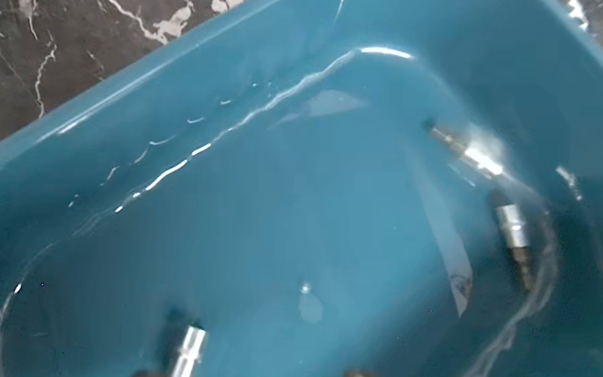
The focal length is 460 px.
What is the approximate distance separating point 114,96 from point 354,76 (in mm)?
120

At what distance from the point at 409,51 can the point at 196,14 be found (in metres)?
0.10

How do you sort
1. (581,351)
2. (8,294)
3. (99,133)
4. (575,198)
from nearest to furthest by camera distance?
(99,133), (8,294), (581,351), (575,198)

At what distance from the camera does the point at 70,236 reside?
170 millimetres

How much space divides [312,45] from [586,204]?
5.14 inches

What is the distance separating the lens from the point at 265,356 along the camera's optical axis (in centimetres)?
18.2

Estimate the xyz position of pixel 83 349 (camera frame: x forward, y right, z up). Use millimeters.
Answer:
(164, -79, -53)

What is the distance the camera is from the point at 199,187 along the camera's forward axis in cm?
18.7

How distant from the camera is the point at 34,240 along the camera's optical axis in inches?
6.30

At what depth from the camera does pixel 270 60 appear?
0.18 m

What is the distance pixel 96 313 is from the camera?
0.551 ft

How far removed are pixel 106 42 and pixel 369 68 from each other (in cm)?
12.1

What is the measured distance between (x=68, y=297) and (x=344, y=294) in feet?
0.35

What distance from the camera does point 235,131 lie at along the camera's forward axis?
0.641ft

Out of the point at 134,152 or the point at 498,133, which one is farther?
the point at 498,133

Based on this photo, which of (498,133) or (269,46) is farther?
(498,133)

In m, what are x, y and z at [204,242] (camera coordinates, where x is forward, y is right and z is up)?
(0.184, -0.040, -0.019)

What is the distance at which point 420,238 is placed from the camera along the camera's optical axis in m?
0.21

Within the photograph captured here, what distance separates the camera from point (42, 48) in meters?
0.19

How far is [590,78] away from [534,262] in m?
0.08

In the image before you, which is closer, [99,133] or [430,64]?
[99,133]

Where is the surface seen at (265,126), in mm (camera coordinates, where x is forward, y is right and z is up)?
(200, -17, 27)

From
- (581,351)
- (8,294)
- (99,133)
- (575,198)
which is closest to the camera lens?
(99,133)
